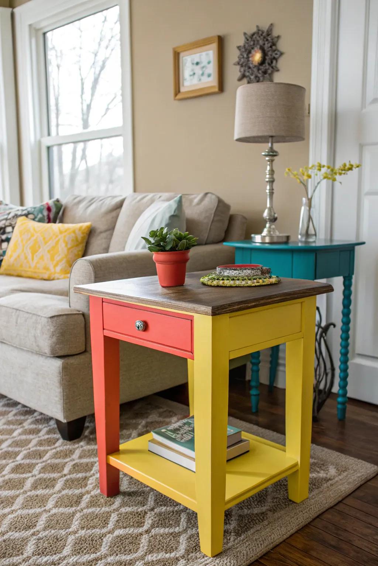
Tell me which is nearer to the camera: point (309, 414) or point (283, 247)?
point (309, 414)

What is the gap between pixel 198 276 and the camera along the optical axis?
159 cm

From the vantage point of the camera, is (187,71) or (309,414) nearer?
(309,414)

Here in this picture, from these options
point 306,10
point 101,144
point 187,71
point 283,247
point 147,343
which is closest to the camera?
point 147,343

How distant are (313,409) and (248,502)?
704 millimetres

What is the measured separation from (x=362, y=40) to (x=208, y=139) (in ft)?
3.12

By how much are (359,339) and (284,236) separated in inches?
24.3

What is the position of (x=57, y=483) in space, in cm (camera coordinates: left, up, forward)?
(41, -62, 160)

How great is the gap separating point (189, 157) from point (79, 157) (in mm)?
1264

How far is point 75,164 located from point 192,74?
1420 mm

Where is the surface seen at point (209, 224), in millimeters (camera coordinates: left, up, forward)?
(-96, 282, 2469)

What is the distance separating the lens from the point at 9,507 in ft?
4.80

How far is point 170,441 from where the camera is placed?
1.48 metres

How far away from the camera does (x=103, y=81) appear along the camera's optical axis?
3645mm

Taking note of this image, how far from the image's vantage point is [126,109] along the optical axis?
3314 mm

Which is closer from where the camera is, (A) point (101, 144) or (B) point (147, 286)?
(B) point (147, 286)

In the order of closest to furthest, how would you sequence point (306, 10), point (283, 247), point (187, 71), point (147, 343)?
point (147, 343), point (283, 247), point (306, 10), point (187, 71)

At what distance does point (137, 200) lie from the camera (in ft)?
9.11

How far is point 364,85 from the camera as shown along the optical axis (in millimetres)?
2197

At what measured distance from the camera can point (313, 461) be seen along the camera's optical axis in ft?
5.64

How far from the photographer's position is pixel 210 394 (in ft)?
3.82

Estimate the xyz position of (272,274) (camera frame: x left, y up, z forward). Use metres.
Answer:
(-0.33, 0.03, 2.02)

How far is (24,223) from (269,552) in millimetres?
2284
